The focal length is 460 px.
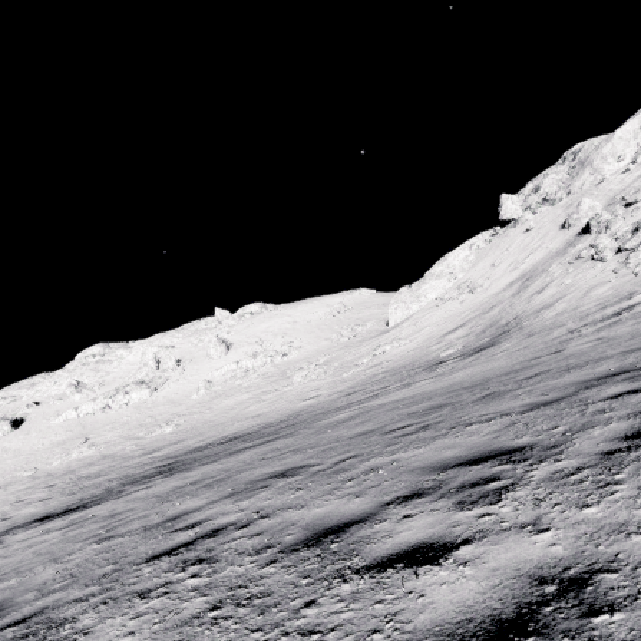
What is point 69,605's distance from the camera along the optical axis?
13.7ft

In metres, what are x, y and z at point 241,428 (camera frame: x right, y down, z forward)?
(-5.22, 7.35, 30.72)

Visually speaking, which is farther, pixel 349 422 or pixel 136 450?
pixel 136 450

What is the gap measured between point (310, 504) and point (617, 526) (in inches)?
127

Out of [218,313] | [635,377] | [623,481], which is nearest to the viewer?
[623,481]

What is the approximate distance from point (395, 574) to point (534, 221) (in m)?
49.9

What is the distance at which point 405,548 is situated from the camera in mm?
2919

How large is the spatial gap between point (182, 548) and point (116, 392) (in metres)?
55.5

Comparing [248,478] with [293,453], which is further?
[293,453]

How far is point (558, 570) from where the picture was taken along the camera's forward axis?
2074 mm

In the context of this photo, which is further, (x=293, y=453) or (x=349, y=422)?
(x=349, y=422)

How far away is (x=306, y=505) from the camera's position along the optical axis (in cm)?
486

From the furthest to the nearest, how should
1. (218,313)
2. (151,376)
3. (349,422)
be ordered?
(218,313), (151,376), (349,422)

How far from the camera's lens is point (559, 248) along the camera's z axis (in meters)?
34.6

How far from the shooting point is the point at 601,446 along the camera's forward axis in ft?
11.8

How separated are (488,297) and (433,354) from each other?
9816mm

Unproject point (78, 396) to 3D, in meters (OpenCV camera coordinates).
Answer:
(-29.53, 9.68, 58.16)

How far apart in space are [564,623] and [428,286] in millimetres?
50916

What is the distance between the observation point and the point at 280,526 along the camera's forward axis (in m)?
4.38

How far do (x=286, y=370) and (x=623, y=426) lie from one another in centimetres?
4430

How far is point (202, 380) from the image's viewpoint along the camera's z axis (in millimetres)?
50670

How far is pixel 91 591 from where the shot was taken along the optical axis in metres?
4.42

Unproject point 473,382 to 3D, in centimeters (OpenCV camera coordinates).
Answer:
(456, 187, 1315)
